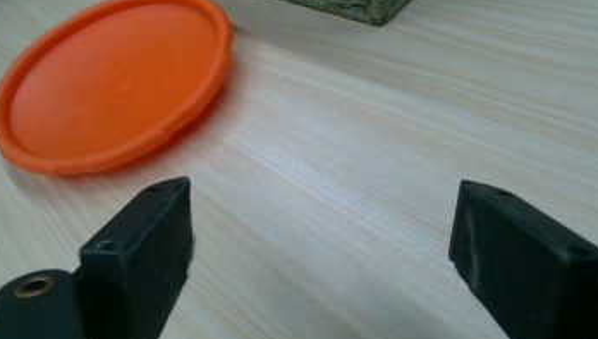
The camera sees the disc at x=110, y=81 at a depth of 23.4 centimeters.
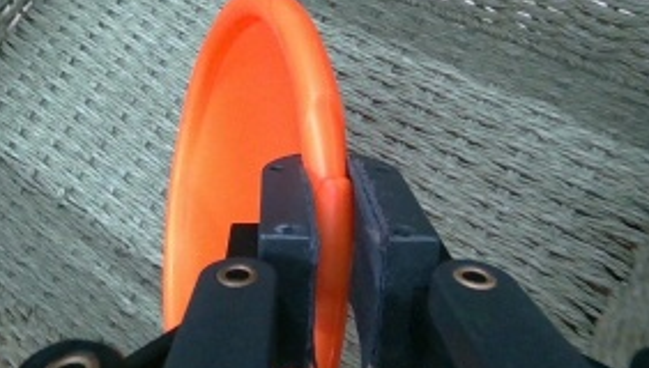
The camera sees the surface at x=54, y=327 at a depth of 24.8 centimeters.
